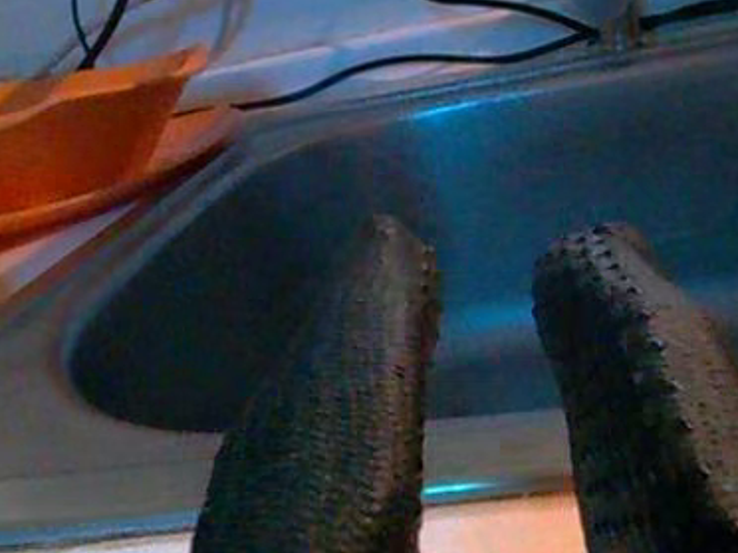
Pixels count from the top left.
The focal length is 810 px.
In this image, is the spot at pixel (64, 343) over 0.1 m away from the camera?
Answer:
yes
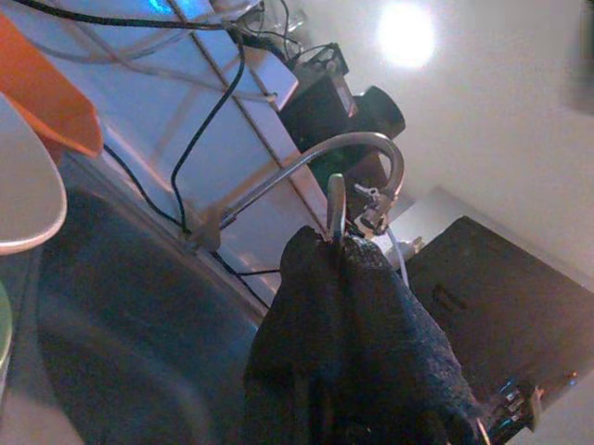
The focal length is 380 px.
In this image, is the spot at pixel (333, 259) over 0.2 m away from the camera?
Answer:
no
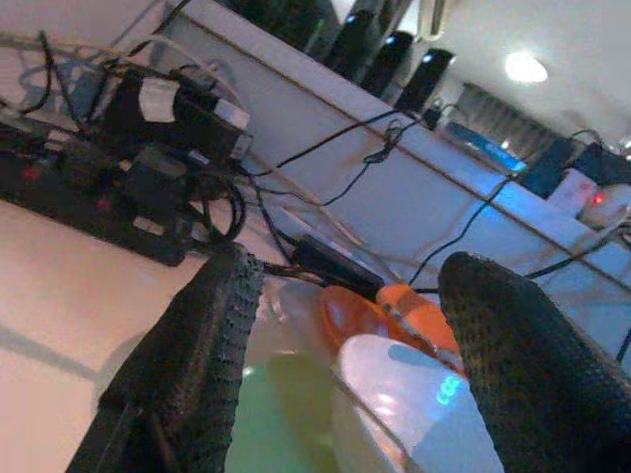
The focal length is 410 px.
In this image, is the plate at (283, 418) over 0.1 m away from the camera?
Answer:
yes
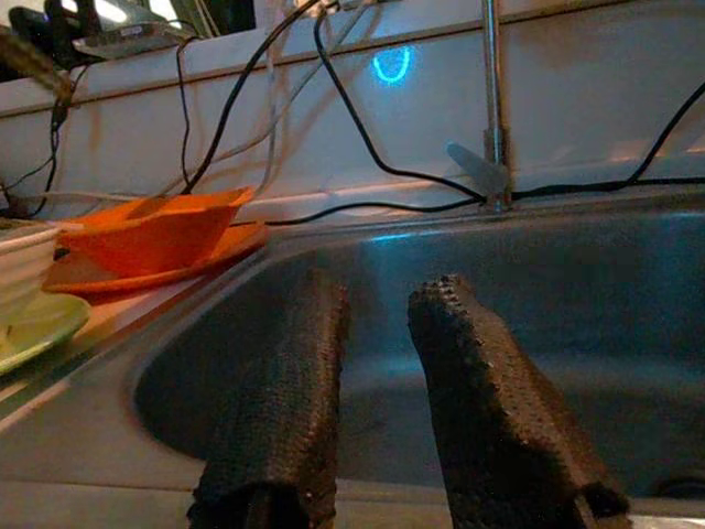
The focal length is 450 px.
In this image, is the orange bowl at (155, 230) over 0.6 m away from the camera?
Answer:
no
